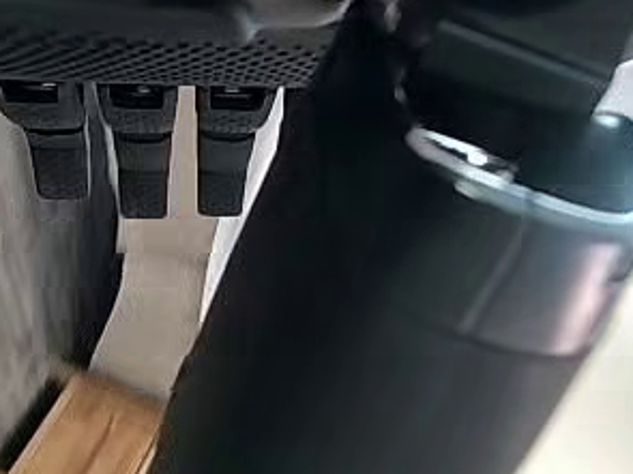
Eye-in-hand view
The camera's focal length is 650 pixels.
Give me the depth of the point at (608, 149).
[A] 6.9 centimeters [B] 15.2 centimeters [C] 33.1 centimeters
Answer: [A]
Depth to the point at (232, 402), please.
[A] 12.0 centimeters [B] 7.9 centimeters
Answer: [B]
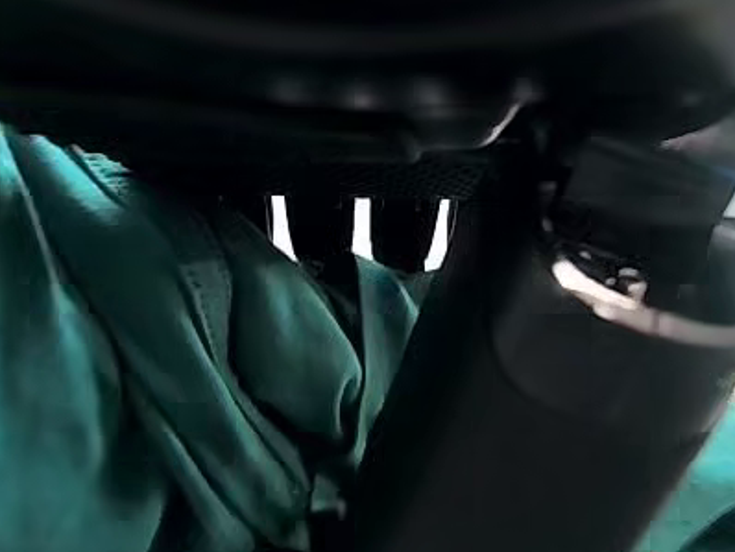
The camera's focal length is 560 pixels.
Give me the depth of the point at (111, 148).
[A] 7.2 centimeters [B] 1.9 centimeters [C] 4.6 centimeters [D] 2.9 centimeters
Answer: [A]
Depth to the point at (52, 488), please.
[A] 4.6 centimeters [B] 1.2 centimeters [C] 9.0 centimeters [D] 2.4 centimeters
Answer: [C]
